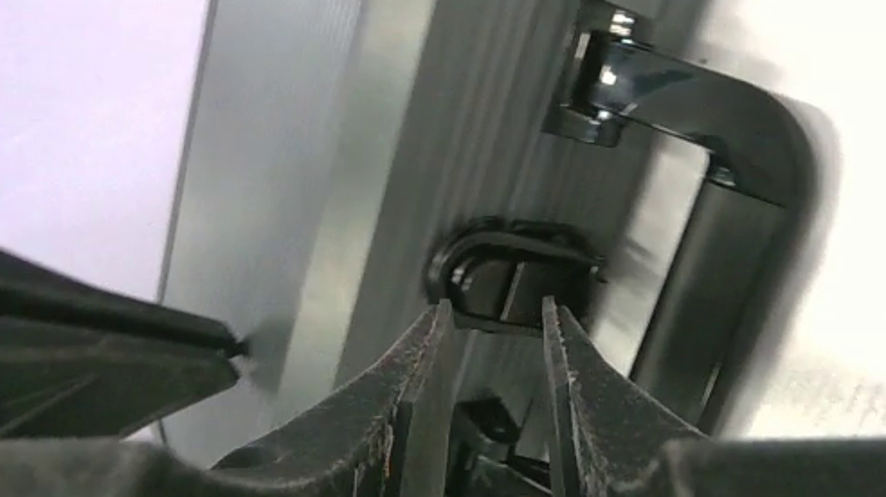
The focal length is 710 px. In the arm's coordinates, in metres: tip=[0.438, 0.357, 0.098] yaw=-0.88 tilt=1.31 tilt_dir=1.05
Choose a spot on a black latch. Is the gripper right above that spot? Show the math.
Black latch: at (508, 272)
Spot straight below the gripper: (670, 336)
Error right in the image ≈ -0.026 m
Error up in the image ≈ 0.017 m
Image right, in the arm's axes = (cos(yaw), sin(yaw)) = (cos(-0.88), sin(-0.88)) = (0.637, -0.771)
Image up, in the arm's axes = (-sin(yaw), cos(yaw)) = (0.771, 0.637)
Move = error right × image right + error up × image up = -0.026 × (0.637, -0.771) + 0.017 × (0.771, 0.637) = (-0.003, 0.031) m
Target = tip + move = (0.438, 0.357) + (-0.003, 0.031) = (0.435, 0.388) m
Distance to move = √((-0.003)² + 0.031²) = 0.031 m
Lined up (within 0.02 m)? 0.031 ≥ 0.02, so no
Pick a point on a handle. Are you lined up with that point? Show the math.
Handle: at (719, 197)
Spot straight below the gripper: (670, 336)
Error right in the image ≈ 0.020 m
Error up in the image ≈ 0.031 m
Image right, in the arm's axes = (cos(yaw), sin(yaw)) = (cos(-0.88), sin(-0.88)) = (0.637, -0.771)
Image up, in the arm's axes = (-sin(yaw), cos(yaw)) = (0.771, 0.637)
Move = error right × image right + error up × image up = 0.020 × (0.637, -0.771) + 0.031 × (0.771, 0.637) = (0.037, 0.004) m
Target = tip + move = (0.438, 0.357) + (0.037, 0.004) = (0.475, 0.361) m
Distance to move = √(0.037² + 0.004²) = 0.037 m
Lined up (within 0.02 m)? 0.037 ≥ 0.02, so no
